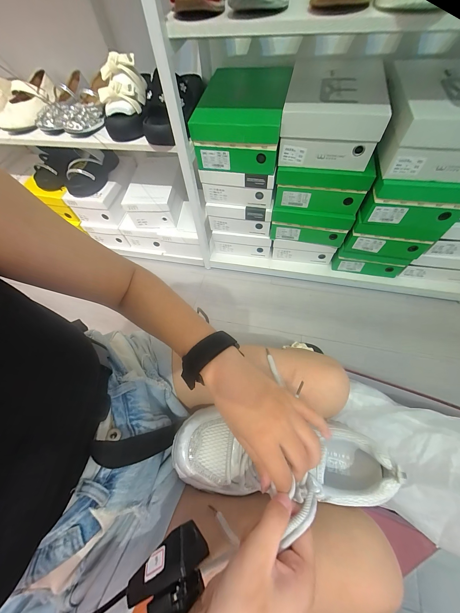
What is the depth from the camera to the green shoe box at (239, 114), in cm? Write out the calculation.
Opposite edges: (241, 67), (241, 174)
Actual span across the view ≈ 30.4 cm
Span in pixels = 174 - 67 = 107 px
Focal length ≈ 230 px
Depth = focal length × actual span / span in pixels = 230 × 30.4 / 107 = 65.3 cm
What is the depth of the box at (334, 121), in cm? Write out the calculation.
Opposite edges: (282, 114), (391, 114)
Actual span across the view ≈ 28.2 cm
Span in pixels = 391 - 282 = 109 px
Depth = focal length × actual span / span in pixels = 230 × 28.2 / 109 = 59.5 cm
